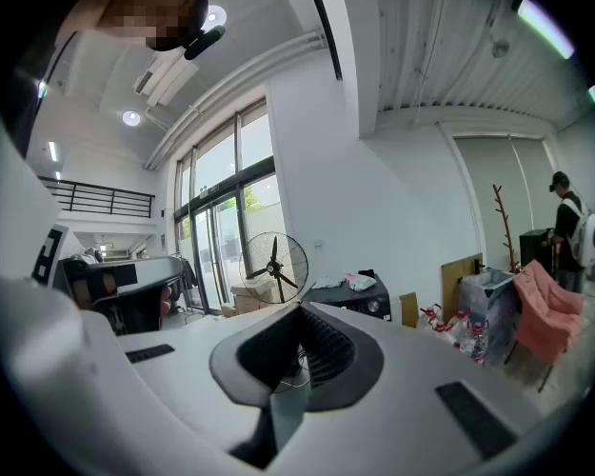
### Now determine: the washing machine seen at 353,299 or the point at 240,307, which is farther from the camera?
point at 240,307

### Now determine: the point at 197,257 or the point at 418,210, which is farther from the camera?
point at 197,257

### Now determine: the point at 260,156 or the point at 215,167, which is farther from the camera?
point at 215,167

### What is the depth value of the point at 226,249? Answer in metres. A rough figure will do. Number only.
3.1

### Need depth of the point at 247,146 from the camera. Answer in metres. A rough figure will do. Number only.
2.8

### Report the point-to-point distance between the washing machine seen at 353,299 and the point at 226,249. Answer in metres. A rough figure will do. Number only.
2.9

